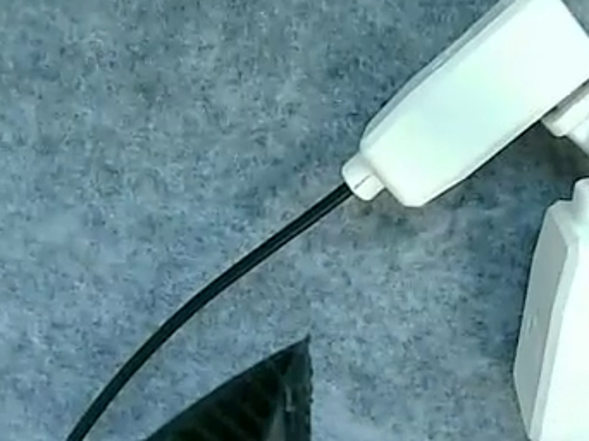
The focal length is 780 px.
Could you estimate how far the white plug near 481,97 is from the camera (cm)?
Approximately 15.5 centimeters.
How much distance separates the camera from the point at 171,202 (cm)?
It's roughly 20.5 centimeters from the lens.
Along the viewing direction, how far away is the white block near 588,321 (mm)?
About 153 millimeters from the camera.
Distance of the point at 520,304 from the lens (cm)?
Close to 19.2 centimeters.
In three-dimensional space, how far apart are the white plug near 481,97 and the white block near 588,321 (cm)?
That's roughly 5.0 centimeters.
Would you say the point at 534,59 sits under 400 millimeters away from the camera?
yep
